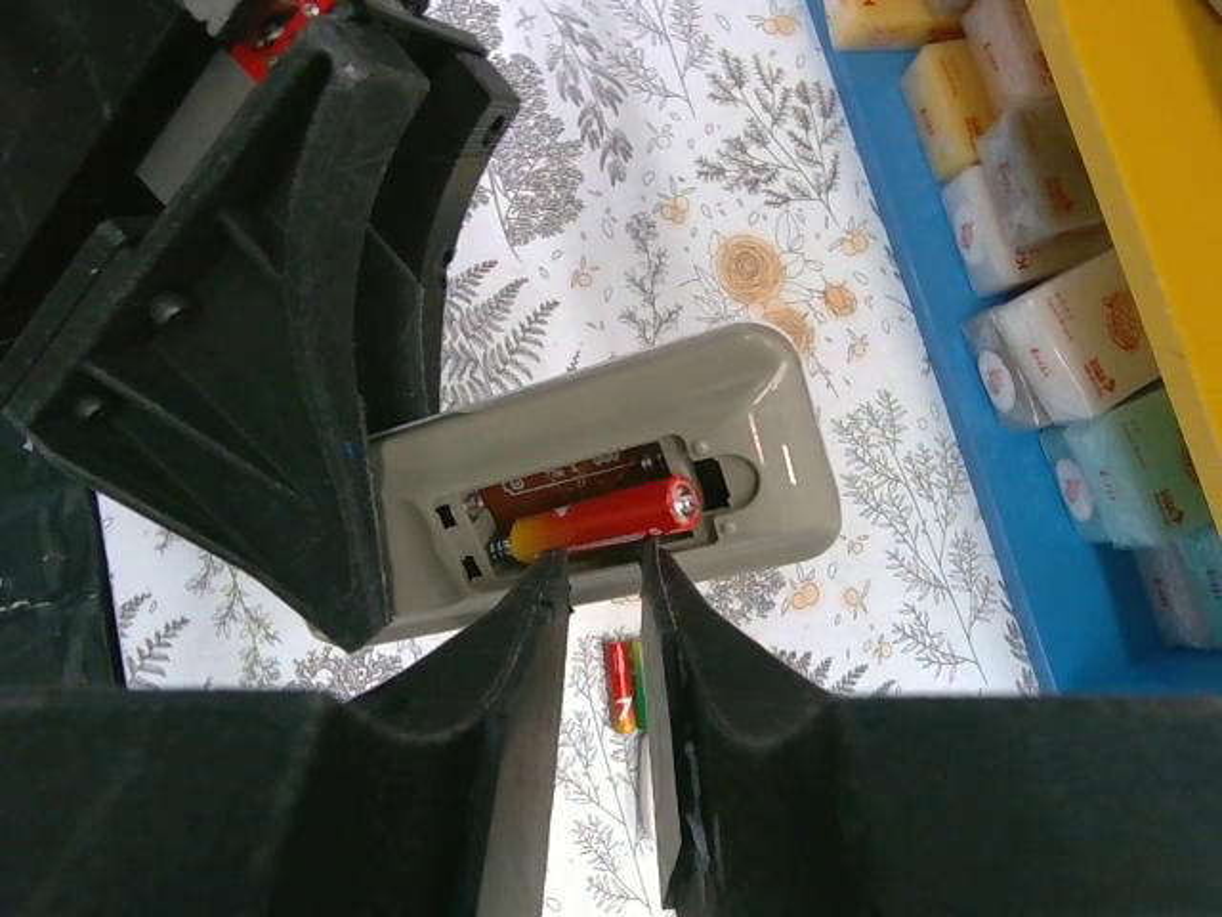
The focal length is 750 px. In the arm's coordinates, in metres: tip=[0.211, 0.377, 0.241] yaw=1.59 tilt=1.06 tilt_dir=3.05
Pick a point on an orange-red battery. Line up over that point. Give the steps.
Orange-red battery: at (659, 507)
Going straight down, the gripper lands at: (602, 563)
Offset right in the image ≈ 0.007 m
Offset up in the image ≈ 0.010 m
Image right, in the arm's axes = (cos(yaw), sin(yaw)) = (cos(1.59), sin(1.59)) = (-0.019, 1.000)
Image up, in the arm's axes = (-sin(yaw), cos(yaw)) = (-1.000, -0.019)
Move = offset right × image right + offset up × image up = 0.007 × (-0.019, 1.000) + 0.010 × (-1.000, -0.019) = (-0.010, 0.007) m
Target = tip + move = (0.211, 0.377) + (-0.010, 0.007) = (0.201, 0.384) m
Length of the move = √((-0.010)² + 0.007²) = 0.012 m
Lined up to begin with (within 0.02 m)? 0.012 < 0.02, so yes
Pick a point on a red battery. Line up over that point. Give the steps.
Red battery: at (617, 650)
Going straight down, the gripper lands at: (602, 563)
Offset right in the image ≈ 0.048 m
Offset up in the image ≈ -0.030 m
Image right, in the arm's axes = (cos(yaw), sin(yaw)) = (cos(1.59), sin(1.59)) = (-0.019, 1.000)
Image up, in the arm's axes = (-sin(yaw), cos(yaw)) = (-1.000, -0.019)
Move = offset right × image right + offset up × image up = 0.048 × (-0.019, 1.000) + (-0.030) × (-1.000, -0.019) = (0.029, 0.049) m
Target = tip + move = (0.211, 0.377) + (0.029, 0.049) = (0.240, 0.426) m
Length of the move = √(0.029² + 0.049²) = 0.057 m
Lined up to begin with (within 0.02 m)? 0.057 ≥ 0.02, so no
